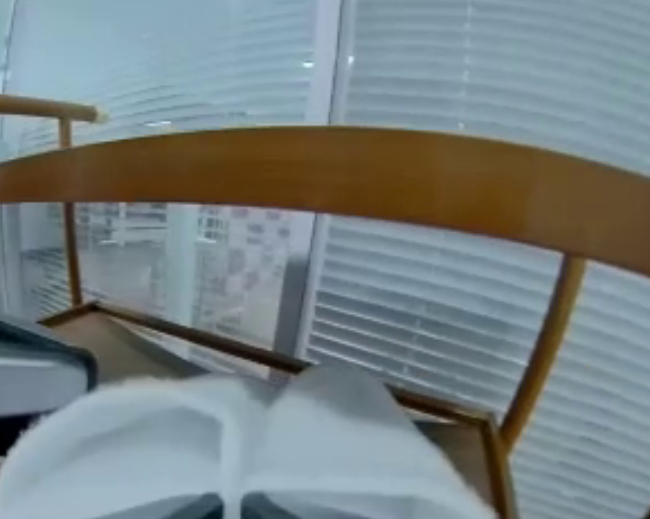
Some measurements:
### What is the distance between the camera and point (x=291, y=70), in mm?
479

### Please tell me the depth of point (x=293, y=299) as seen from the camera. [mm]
489

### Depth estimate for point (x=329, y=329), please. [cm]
49.8

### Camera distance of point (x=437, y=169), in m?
0.094

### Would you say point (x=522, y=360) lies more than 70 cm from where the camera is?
No.

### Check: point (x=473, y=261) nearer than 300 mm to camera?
No.

